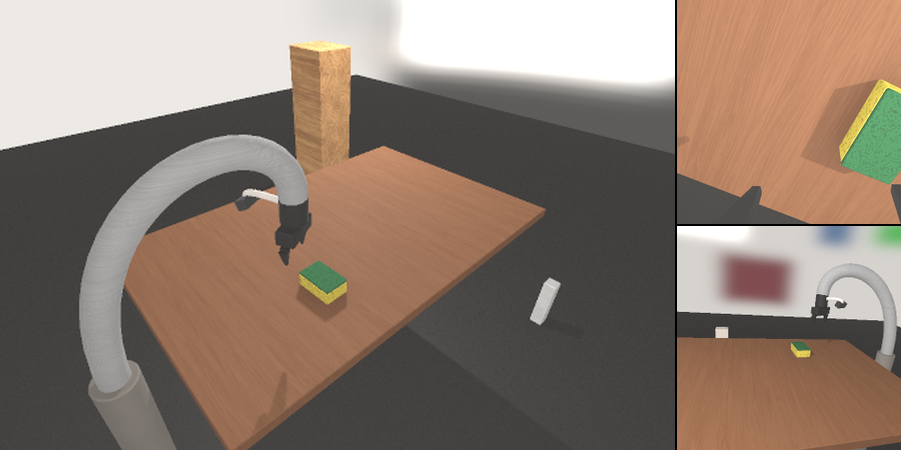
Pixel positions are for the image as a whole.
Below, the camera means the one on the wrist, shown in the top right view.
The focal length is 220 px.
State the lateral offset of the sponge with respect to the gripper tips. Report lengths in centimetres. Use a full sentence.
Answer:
The left-right offset of the sponge with respect to the end effector is 6.9 cm right.
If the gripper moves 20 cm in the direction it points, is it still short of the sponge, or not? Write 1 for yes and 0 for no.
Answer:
0
